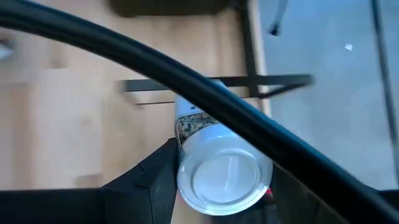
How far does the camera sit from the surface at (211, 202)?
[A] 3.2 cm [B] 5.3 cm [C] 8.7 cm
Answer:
C
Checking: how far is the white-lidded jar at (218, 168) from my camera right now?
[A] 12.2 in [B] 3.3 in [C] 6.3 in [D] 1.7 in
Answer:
B
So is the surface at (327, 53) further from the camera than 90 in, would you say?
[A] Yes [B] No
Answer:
B
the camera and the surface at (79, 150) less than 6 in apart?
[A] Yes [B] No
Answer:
B
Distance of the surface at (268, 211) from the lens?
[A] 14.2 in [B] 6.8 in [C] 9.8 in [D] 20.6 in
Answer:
C
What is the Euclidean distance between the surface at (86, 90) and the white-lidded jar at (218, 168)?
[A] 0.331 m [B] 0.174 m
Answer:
A
